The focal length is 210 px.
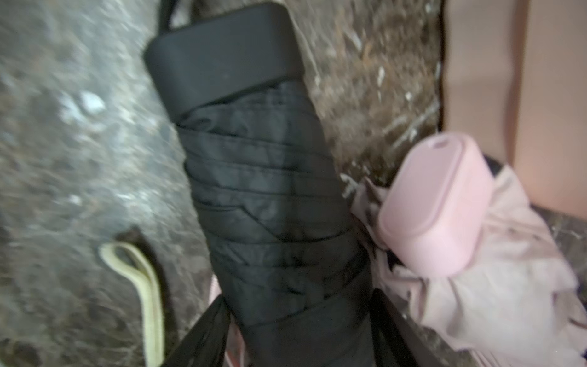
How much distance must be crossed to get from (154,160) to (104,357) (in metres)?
0.10

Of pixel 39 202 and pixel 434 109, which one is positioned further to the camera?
pixel 434 109

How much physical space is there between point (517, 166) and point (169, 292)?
16.6 centimetres

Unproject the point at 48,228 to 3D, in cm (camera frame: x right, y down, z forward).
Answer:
(-10.3, 1.8, 8.6)

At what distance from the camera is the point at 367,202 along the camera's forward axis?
0.353ft

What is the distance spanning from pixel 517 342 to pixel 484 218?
0.04 m

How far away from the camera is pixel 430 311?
0.08 m

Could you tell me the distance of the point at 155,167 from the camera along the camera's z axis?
9.2 centimetres

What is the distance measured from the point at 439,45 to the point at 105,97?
0.16 m

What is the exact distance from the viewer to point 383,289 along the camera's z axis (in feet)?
0.32

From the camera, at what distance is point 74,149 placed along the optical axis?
83 millimetres

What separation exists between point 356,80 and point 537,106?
68 millimetres

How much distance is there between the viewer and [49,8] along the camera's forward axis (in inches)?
2.87

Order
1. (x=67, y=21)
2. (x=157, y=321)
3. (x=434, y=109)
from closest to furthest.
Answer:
(x=67, y=21) → (x=157, y=321) → (x=434, y=109)

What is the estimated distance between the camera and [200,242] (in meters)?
0.10

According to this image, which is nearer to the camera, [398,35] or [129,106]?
[129,106]

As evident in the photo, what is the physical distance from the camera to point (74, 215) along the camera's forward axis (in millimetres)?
88

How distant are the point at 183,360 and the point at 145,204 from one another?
0.06m

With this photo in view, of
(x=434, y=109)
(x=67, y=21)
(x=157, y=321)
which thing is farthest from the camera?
(x=434, y=109)

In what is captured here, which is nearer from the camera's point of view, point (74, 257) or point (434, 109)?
point (74, 257)

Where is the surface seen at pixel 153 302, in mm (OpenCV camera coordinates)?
(-67, 53, 99)

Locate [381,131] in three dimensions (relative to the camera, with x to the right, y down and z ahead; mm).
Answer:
(49, -27, 119)

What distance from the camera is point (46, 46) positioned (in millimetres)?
75
